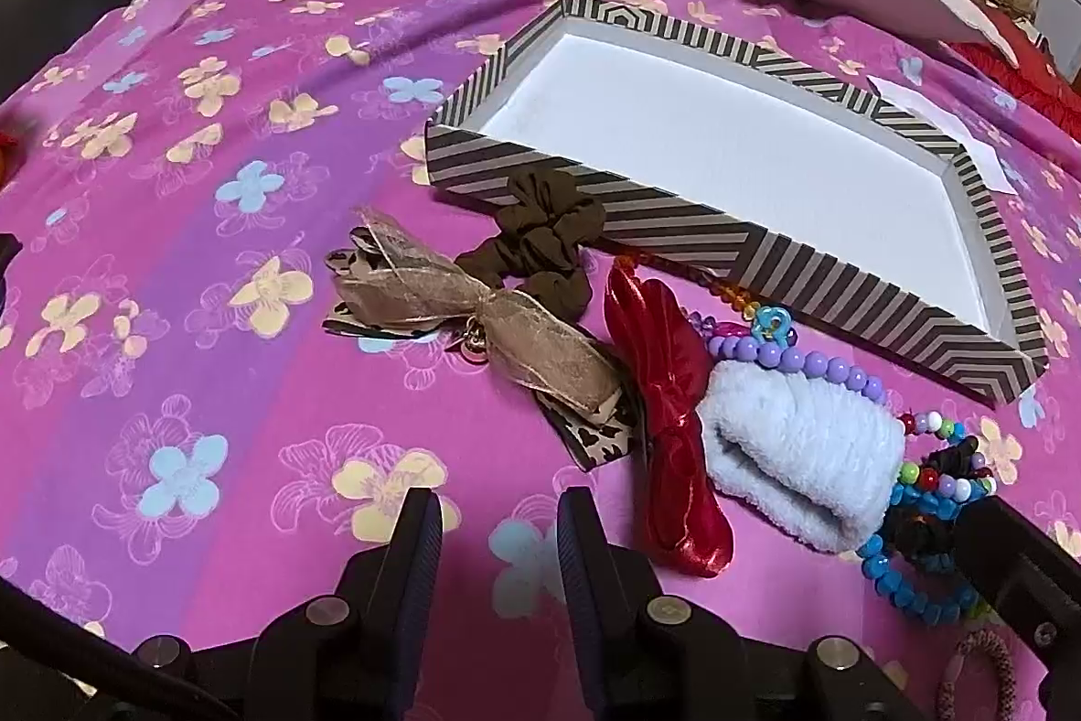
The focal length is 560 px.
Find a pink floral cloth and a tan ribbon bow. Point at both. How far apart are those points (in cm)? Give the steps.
Pink floral cloth: at (168, 454), depth ≈ 19.3 cm
Tan ribbon bow: at (417, 288), depth ≈ 20.7 cm
Offset in the image plane ≈ 11.9 cm
Depth offset = 20.7 - 19.3 = 1.4 cm
Distance = sqrt(offset in the image plane^2 + depth offset^2) = sqrt(11.9^2 + 1.4^2) = 12.0 cm
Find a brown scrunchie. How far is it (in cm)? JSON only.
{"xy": [549, 218], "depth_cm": 22.4}
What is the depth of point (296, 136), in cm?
30.0
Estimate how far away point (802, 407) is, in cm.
17.6
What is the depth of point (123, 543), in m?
0.17
